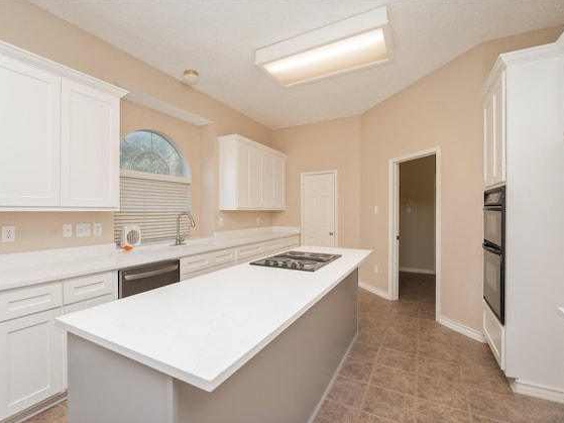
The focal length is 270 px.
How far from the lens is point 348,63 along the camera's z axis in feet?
8.81

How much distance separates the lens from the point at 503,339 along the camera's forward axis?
6.82 ft

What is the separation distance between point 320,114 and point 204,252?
312cm

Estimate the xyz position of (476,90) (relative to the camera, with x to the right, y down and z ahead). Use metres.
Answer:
(1.95, -1.22, 2.82)

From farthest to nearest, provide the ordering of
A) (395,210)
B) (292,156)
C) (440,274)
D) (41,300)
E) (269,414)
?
(292,156), (395,210), (440,274), (41,300), (269,414)

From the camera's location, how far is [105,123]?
7.47 ft

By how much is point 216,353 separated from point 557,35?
12.1ft

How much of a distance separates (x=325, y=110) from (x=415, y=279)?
3.56m

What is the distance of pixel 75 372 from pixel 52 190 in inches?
57.6

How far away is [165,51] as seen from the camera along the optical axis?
2758mm

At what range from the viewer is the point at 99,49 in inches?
98.6

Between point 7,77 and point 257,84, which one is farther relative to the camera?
point 257,84

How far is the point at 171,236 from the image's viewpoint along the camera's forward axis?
143 inches

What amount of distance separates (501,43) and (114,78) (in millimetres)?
3748

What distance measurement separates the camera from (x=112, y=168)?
234cm

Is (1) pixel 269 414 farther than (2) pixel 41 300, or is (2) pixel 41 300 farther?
(2) pixel 41 300

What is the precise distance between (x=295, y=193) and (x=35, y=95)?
4.01 m

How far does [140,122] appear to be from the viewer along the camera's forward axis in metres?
3.15

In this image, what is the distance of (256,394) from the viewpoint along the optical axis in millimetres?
1171

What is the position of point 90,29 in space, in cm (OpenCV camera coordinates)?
(-171, -162, 238)

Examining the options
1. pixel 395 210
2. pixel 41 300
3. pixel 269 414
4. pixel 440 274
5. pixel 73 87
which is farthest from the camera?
pixel 395 210

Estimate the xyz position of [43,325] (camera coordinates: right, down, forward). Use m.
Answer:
(-1.52, 0.73, 1.69)
